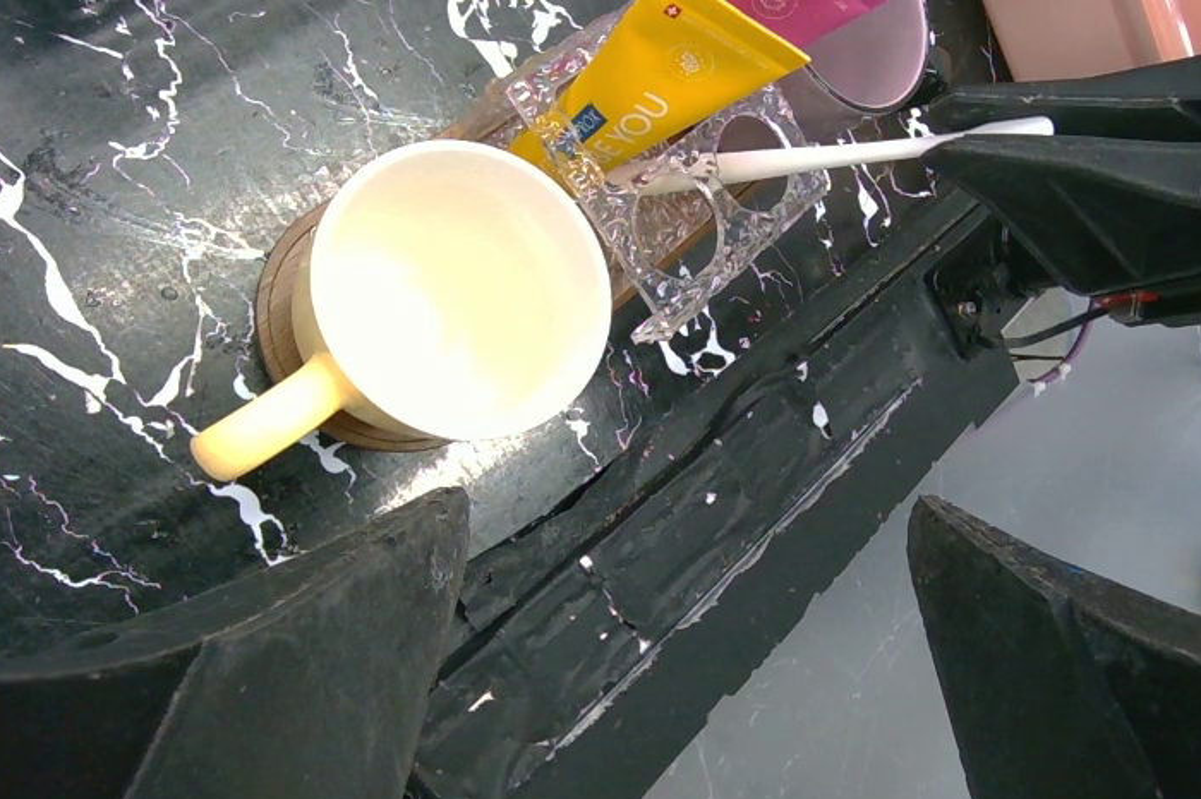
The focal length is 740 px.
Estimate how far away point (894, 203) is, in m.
0.48
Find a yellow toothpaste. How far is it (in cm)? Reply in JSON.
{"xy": [687, 55], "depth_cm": 20.1}
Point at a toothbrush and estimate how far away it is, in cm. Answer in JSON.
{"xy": [738, 167], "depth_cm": 26.9}
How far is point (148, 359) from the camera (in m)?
0.26
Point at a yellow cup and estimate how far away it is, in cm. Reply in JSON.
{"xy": [450, 300], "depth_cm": 20.6}
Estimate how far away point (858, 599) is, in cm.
45.8
